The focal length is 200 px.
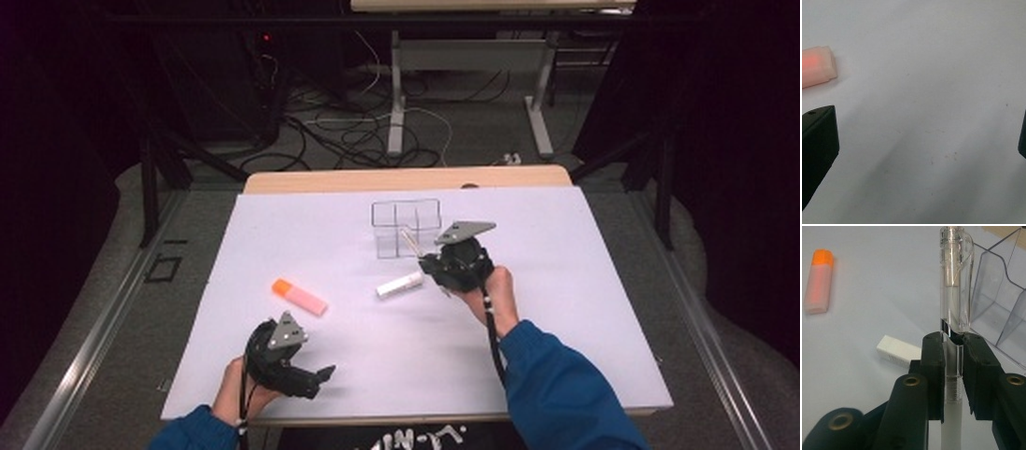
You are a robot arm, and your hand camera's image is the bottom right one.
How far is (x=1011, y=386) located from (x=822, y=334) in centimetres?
22.6

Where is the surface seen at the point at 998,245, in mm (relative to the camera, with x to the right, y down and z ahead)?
(72, -80, 167)

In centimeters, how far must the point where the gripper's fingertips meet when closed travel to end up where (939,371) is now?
3.8

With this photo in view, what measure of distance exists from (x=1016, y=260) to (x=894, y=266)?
175 millimetres

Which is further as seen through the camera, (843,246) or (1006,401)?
(843,246)

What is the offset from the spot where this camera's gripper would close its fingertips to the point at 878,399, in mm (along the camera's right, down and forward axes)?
(-52, 51, 84)

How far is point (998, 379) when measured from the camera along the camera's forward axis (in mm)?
69

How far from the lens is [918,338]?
0.231 meters

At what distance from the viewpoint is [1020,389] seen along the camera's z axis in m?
0.062

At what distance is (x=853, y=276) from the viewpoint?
0.299m

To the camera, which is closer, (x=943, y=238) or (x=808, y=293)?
(x=943, y=238)

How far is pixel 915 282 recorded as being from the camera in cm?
28.5

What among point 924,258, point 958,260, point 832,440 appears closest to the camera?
point 832,440

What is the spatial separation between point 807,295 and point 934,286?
0.161 metres

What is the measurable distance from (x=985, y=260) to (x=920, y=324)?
10.9cm

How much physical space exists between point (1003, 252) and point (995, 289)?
4.3cm

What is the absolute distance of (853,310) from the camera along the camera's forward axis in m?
0.262

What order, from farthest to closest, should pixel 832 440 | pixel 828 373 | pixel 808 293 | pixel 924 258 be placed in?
pixel 924 258 > pixel 808 293 > pixel 828 373 > pixel 832 440

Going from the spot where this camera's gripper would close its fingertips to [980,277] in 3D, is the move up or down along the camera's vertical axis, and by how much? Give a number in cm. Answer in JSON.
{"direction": "up", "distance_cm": 5.9}

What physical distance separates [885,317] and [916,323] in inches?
1.54

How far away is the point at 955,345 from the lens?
0.290 feet

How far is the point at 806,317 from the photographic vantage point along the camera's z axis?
0.261 meters

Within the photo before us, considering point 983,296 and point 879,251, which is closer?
point 983,296

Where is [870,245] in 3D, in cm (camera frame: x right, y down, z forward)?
(-7.1, -15.4, 34.3)

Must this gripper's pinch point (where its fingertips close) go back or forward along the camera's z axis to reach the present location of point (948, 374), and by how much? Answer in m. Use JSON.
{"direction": "back", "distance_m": 0.020}

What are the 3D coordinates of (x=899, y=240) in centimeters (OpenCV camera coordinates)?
(-2.4, -16.6, 34.8)

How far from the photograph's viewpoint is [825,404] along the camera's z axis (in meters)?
0.196
